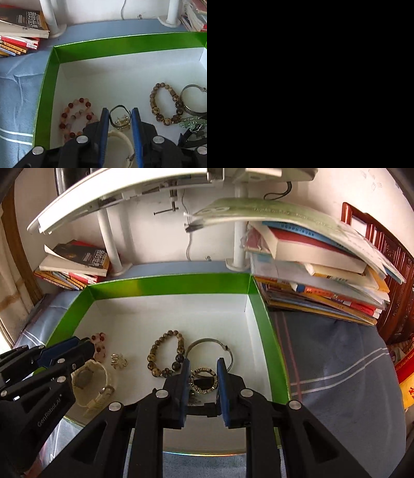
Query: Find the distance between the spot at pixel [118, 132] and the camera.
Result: 16.2 centimeters
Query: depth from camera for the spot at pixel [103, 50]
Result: 21.8 centimeters
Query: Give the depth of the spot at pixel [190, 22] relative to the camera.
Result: 32.7 centimeters
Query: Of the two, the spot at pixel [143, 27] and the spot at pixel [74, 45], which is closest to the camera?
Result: the spot at pixel [74, 45]
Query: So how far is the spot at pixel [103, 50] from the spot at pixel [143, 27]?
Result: 21.6 centimeters
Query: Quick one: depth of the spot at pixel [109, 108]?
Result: 21.2 centimeters
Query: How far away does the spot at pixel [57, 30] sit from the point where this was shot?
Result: 38.1 centimeters
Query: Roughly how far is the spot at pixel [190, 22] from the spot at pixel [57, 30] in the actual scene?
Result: 37.8 centimeters
